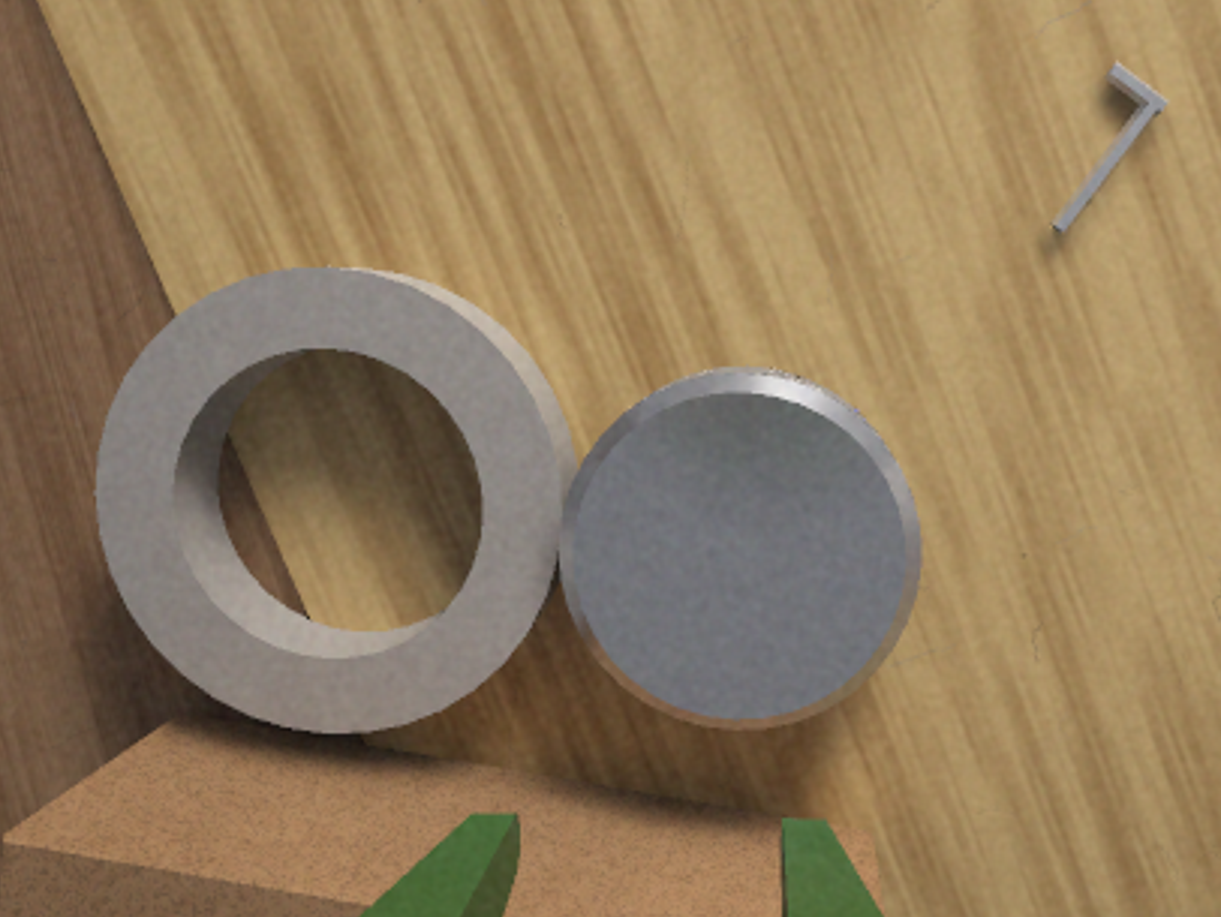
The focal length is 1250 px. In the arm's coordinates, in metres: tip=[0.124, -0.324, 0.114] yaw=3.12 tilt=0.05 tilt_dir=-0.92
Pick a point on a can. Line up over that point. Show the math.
Can: pixel (741, 548)
Spot straight below the gripper: (726, 538)
Gap right in the image ≈ 0.003 m
Gap up in the image ≈ -0.002 m
Image right, in the arm's axes = (cos(yaw), sin(yaw)) = (cos(3.12), sin(3.12)) = (-1.000, 0.022)
Image up, in the arm's axes = (-sin(yaw), cos(yaw)) = (-0.022, -1.000)
Move = gap right · image right + gap up · image up = 0.003 · (-1.000, 0.022) + (-0.002) · (-0.022, -1.000) = (-0.003, 0.002) m
Goal = tip + move = (0.124, -0.324) + (-0.003, 0.002) = (0.121, -0.322) m
Length of the move = √((-0.003)² + 0.002²) = 0.004 m
Lined up already (within 0.02 m)? 0.004 < 0.02, so yes
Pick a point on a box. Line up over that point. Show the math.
Box: pixel (293, 849)
Spot straight below the gripper: (726, 538)
Gap right in the image ≈ -0.093 m
Gap up in the image ≈ -0.066 m
Image right, in the arm's axes = (cos(yaw), sin(yaw)) = (cos(3.12), sin(3.12)) = (-1.000, 0.022)
Image up, in the arm's axes = (-sin(yaw), cos(yaw)) = (-0.022, -1.000)
Move = gap right · image right + gap up · image up = -0.093 · (-1.000, 0.022) + (-0.066) · (-0.022, -1.000) = (0.094, 0.064) m
Goal = tip + move = (0.124, -0.324) + (0.094, 0.064) = (0.218, -0.260) m
Length of the move = √(0.094² + 0.064²) = 0.114 m
Lined up already (within 0.02 m)? 0.114 ≥ 0.02, so no
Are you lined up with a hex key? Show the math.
Hex key: pixel (1117, 148)
Spot straight below the gripper: (726, 538)
Gap right in the image ≈ 0.092 m
Gap up in the image ≈ 0.092 m
Image right, in the arm's axes = (cos(yaw), sin(yaw)) = (cos(3.12), sin(3.12)) = (-1.000, 0.022)
Image up, in the arm's axes = (-sin(yaw), cos(yaw)) = (-0.022, -1.000)
Move = gap right · image right + gap up · image up = 0.092 · (-1.000, 0.022) + 0.092 · (-0.022, -1.000) = (-0.094, -0.090) m
Goal = tip + move = (0.124, -0.324) + (-0.094, -0.090) = (0.030, -0.414) m
Length of the move = √((-0.094)² + (-0.090)²) = 0.130 m
Lined up (within 0.02 m)? 0.130 ≥ 0.02, so no
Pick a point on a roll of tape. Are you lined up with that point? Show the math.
Roll of tape: pixel (196, 551)
Spot straight below the gripper: (726, 538)
Gap right in the image ≈ -0.133 m
Gap up in the image ≈ -0.010 m
Image right, in the arm's axes = (cos(yaw), sin(yaw)) = (cos(3.12), sin(3.12)) = (-1.000, 0.022)
Image up, in the arm's axes = (-sin(yaw), cos(yaw)) = (-0.022, -1.000)
Move = gap right · image right + gap up · image up = -0.133 · (-1.000, 0.022) + (-0.010) · (-0.022, -1.000) = (0.133, 0.007) m
Goal = tip + move = (0.124, -0.324) + (0.133, 0.007) = (0.257, -0.317) m
Length of the move = √(0.133² + 0.007²) = 0.133 m
Lined up (within 0.02 m)? 0.133 ≥ 0.02, so no
